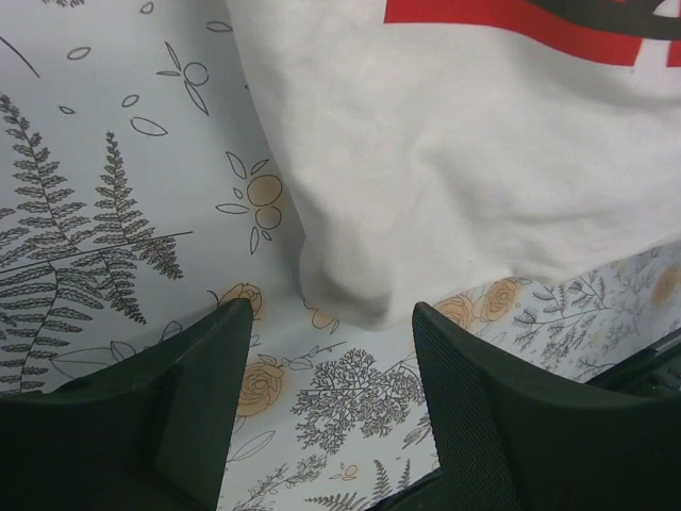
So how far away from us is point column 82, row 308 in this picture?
That's 128 mm.
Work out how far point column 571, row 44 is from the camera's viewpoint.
Roughly 135 mm from the viewpoint.
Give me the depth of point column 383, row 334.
Roughly 198 mm.
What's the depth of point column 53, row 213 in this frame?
That's 115 mm.
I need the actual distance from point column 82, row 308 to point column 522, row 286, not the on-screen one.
That's roughly 222 mm.
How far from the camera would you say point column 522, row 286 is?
244 mm or so.
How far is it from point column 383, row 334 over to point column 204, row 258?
The distance is about 95 mm.
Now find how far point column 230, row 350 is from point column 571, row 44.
That's roughly 147 mm.
